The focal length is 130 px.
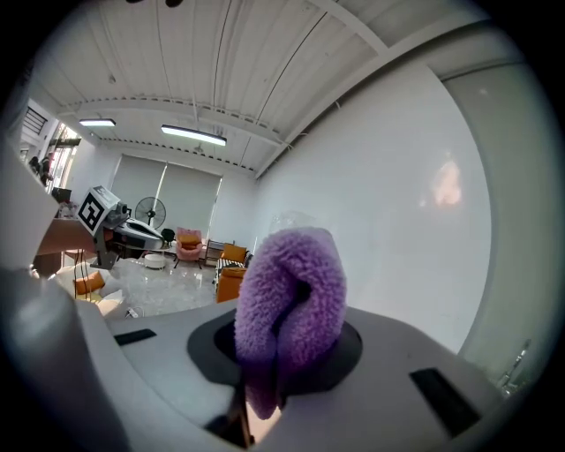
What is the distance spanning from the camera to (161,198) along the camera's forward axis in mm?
3009

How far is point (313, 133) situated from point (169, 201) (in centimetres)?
398.6

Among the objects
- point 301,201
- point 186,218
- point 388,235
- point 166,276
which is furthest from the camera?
point 186,218

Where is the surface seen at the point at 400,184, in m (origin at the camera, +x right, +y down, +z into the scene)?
(0.661, -0.236, 0.572)

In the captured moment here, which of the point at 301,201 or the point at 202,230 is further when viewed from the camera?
the point at 202,230

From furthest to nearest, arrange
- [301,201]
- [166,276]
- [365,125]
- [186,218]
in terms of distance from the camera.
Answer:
[186,218] → [166,276] → [301,201] → [365,125]

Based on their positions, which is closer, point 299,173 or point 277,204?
point 299,173

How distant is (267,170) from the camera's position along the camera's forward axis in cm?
335.0

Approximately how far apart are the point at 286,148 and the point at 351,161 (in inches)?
71.50

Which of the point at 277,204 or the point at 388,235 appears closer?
the point at 388,235

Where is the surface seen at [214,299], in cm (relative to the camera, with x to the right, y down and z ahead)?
(-106.2, 114.7, 183.0)

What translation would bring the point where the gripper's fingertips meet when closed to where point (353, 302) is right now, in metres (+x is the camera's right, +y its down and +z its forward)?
(0.446, 0.401, 0.579)

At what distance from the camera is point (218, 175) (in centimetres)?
360.0

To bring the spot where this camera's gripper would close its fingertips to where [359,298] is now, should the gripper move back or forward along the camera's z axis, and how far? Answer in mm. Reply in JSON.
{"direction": "forward", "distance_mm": 551}

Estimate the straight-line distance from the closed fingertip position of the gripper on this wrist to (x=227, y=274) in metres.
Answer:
1.675

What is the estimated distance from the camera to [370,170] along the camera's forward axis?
766 millimetres

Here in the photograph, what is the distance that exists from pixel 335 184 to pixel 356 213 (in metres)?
0.362

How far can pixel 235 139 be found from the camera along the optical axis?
237.5 centimetres

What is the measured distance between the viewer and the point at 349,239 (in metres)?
0.841

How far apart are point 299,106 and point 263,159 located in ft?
5.963

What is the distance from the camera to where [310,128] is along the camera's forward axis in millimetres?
1689

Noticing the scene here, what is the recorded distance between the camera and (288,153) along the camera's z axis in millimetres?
2288

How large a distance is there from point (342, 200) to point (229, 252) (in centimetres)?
283.3

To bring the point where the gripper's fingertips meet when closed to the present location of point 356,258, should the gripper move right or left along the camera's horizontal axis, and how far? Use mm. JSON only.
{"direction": "right", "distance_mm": 479}

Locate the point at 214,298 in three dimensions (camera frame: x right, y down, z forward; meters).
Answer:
(-1.073, 1.145, 1.853)

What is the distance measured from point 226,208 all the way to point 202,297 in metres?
2.558

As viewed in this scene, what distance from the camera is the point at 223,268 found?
1551mm
